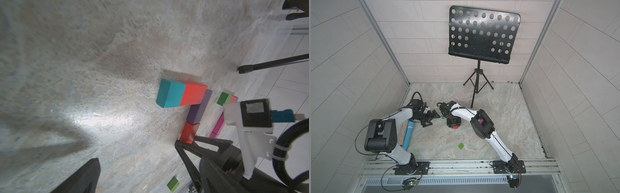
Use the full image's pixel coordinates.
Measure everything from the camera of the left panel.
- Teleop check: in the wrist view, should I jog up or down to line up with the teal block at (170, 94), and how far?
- up 40 mm
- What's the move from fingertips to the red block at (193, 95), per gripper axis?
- right 62 mm, then up 26 mm, then forward 78 mm
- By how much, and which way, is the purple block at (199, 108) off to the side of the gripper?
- right 82 mm
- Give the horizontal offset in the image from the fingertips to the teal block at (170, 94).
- right 22 mm
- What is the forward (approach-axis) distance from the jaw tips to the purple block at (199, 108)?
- ~94 mm
